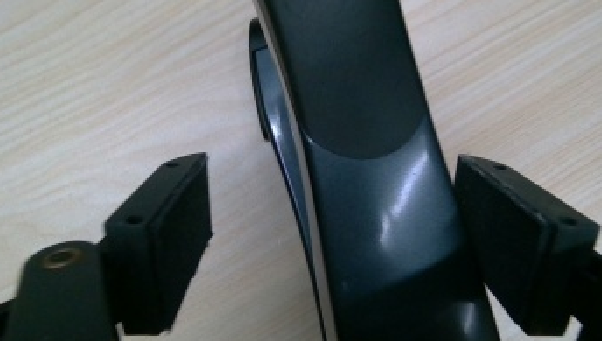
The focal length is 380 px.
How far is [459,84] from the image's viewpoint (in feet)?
0.61

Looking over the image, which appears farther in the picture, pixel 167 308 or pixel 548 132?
pixel 548 132

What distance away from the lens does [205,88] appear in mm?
188

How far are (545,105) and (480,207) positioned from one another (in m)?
0.12

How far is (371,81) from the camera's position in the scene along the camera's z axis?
111 mm

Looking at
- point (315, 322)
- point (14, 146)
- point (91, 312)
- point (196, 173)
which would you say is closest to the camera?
point (91, 312)

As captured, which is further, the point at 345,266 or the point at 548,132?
the point at 548,132

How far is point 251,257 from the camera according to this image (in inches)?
6.51

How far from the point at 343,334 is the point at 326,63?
7.6 cm

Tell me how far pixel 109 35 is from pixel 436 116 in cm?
17.0

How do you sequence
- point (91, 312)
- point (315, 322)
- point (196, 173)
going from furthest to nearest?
point (315, 322) > point (196, 173) > point (91, 312)

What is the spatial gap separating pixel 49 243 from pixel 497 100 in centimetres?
21.8

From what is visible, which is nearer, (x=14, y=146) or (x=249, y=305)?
(x=249, y=305)

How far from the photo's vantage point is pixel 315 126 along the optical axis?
110 millimetres

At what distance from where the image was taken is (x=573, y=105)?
0.590ft

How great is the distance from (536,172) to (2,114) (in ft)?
0.84

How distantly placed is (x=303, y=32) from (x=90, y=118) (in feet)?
0.42

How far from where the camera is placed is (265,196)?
17.3 cm

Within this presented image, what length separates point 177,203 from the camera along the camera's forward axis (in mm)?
81

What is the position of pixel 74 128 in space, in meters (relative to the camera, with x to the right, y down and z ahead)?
(-0.109, -0.020, 0.185)

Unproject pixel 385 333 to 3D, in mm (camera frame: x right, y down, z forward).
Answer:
(23, 43, 99)

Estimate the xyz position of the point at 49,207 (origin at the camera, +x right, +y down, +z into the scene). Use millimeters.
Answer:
(-115, 17, 174)

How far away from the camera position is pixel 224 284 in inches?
6.41
